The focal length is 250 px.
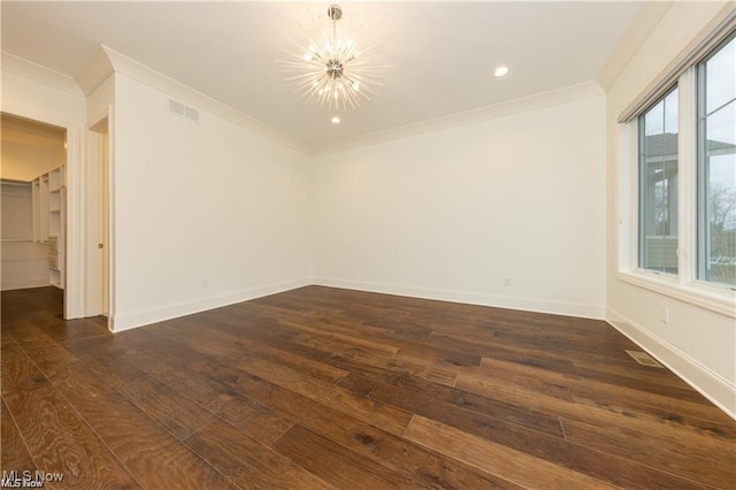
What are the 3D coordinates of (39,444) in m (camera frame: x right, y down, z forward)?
(-1.54, 0.94, 1.17)

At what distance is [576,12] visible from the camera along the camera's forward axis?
2051 mm

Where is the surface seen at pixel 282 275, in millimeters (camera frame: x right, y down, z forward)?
(-1610, 573, 4676)

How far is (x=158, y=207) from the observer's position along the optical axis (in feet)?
9.66

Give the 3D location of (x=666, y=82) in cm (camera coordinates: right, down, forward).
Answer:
(246, -134, 205)

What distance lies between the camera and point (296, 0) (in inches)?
76.5

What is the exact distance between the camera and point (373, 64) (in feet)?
8.69

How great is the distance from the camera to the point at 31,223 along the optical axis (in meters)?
4.80

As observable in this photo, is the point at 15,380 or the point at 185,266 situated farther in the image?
the point at 185,266

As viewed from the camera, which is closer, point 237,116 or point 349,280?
point 237,116

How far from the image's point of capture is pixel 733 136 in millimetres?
1590

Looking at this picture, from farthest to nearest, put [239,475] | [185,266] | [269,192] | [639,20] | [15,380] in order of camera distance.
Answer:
[269,192] → [185,266] → [639,20] → [15,380] → [239,475]

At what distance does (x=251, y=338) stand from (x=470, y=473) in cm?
212

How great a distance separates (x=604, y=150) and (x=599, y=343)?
2262mm

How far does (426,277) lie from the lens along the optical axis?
412 cm

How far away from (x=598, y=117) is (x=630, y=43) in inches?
34.7

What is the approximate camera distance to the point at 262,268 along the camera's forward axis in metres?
4.28

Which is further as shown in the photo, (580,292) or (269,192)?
(269,192)

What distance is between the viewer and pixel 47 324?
9.02ft

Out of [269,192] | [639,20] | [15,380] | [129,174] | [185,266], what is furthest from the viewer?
[269,192]

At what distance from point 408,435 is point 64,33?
4.28 meters

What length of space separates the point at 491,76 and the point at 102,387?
4465 millimetres

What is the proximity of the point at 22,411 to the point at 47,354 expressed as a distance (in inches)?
38.6
